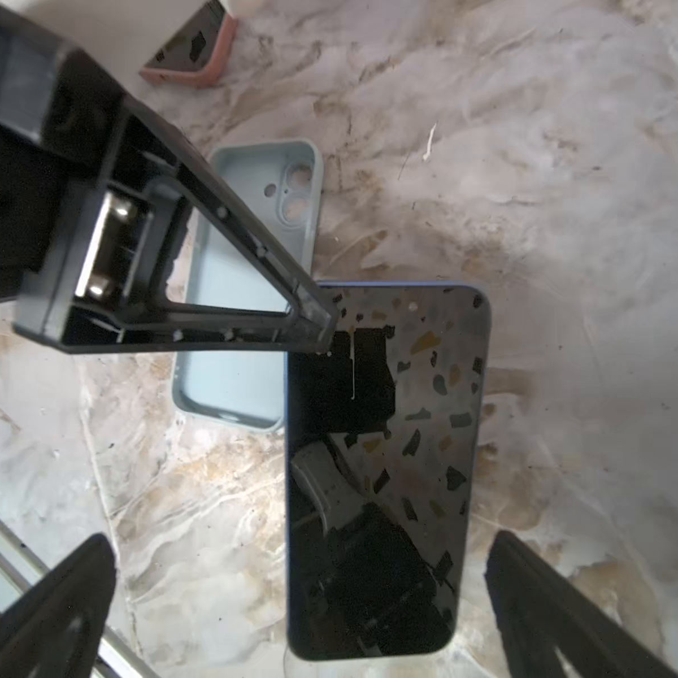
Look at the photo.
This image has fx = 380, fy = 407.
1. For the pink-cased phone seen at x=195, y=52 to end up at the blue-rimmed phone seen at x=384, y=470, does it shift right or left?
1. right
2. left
1. right
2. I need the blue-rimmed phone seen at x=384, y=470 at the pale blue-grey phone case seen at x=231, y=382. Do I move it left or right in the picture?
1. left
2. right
1. left
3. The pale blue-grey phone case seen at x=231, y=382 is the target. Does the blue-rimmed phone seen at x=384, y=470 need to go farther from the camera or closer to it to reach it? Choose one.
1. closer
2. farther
2. farther
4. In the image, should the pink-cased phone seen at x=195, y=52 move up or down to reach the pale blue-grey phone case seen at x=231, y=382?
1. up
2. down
2. down
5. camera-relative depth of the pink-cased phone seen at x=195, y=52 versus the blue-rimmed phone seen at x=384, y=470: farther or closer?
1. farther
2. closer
1. farther
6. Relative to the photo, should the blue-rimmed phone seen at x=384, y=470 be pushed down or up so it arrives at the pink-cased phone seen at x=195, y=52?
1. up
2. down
1. up
